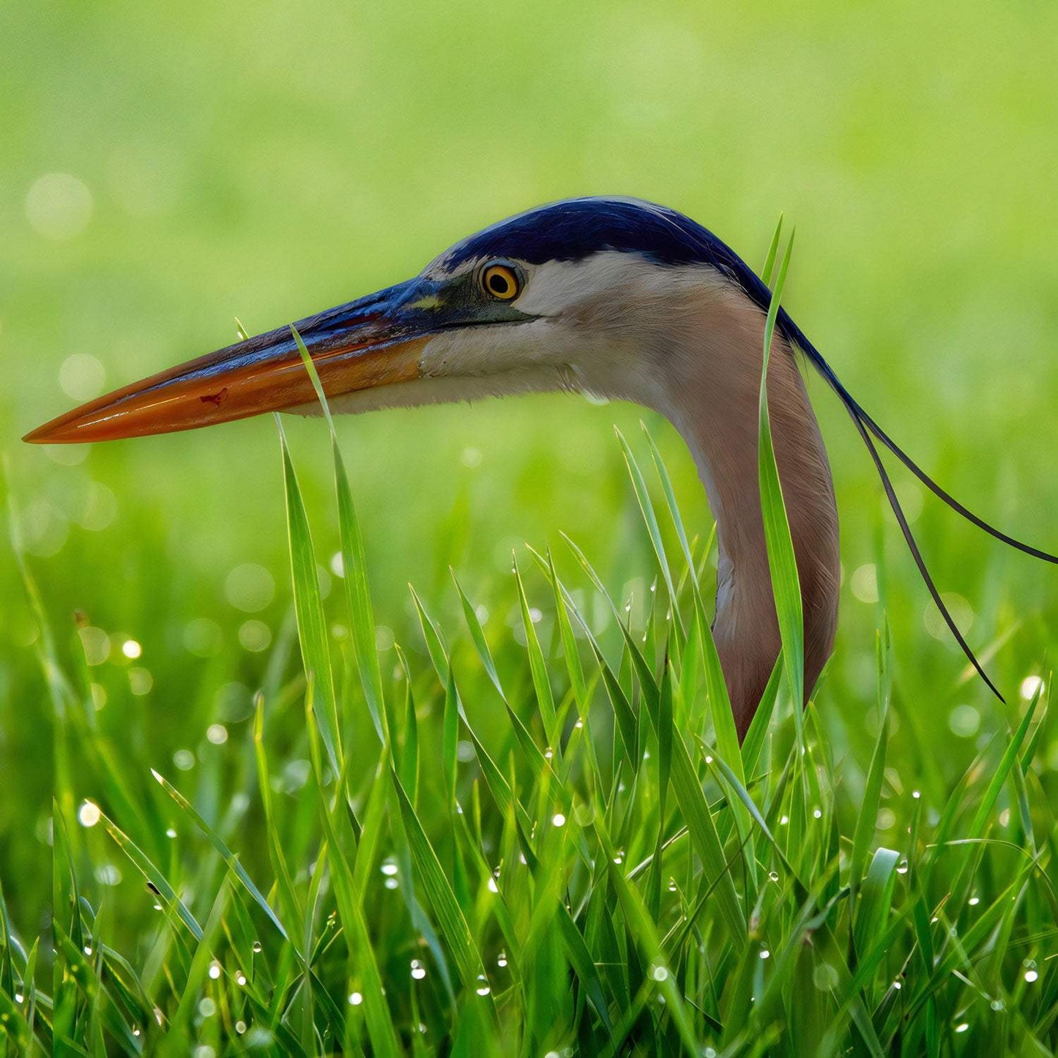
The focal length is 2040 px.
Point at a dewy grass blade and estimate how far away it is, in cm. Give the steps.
Position in the image: (779, 523)
Edges: (791, 235), (800, 743)
Size in the image = sqrt((800 - 791)**2 + (743 - 235)**2) = 508 px
Actual size ~ 17.0 cm
Depth = focal length * actual size / size in the image = 2040 * 17.0 / 508 = 68.3 cm
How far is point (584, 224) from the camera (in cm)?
78.1
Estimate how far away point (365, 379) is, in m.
0.822
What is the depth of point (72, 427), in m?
0.827
